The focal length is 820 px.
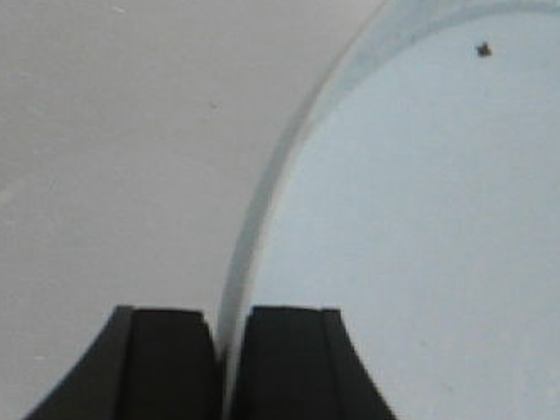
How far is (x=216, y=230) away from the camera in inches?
10.43

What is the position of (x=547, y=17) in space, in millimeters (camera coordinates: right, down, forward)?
(53, -38, 169)

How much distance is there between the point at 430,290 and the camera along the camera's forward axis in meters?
0.155

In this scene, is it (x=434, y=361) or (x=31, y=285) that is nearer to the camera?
(x=434, y=361)

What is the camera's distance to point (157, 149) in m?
0.257

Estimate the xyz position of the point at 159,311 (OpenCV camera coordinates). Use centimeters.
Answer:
(-1.7, 1.4, 11.3)

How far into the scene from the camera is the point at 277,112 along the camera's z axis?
0.923ft

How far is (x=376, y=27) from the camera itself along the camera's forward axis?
145 millimetres

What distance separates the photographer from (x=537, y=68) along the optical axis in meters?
0.168

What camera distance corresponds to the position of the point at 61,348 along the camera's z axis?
0.235 m

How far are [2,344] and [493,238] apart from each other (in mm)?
137

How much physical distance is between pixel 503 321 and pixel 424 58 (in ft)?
0.174

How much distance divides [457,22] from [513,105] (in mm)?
21

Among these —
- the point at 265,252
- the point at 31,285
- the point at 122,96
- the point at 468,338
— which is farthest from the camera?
the point at 122,96

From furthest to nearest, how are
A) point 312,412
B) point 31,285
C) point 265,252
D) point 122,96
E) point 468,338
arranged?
point 122,96 → point 31,285 → point 468,338 → point 265,252 → point 312,412

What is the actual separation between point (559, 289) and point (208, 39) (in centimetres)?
14.5

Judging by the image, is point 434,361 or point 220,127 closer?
point 434,361

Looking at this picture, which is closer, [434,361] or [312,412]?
[312,412]

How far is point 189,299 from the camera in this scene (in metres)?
0.258

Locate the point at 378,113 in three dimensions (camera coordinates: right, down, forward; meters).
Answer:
(0.018, -0.017, 0.149)

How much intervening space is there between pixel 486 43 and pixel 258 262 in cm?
6.3

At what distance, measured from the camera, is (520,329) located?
0.167m
